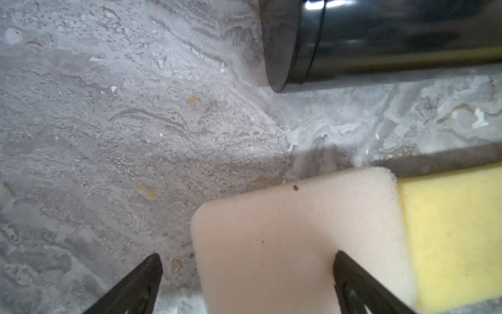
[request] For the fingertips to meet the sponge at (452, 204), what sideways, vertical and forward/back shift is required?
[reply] Right by 11.5 cm, up by 2.3 cm, forward by 1.5 cm.
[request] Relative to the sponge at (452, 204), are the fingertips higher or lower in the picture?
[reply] Lower.
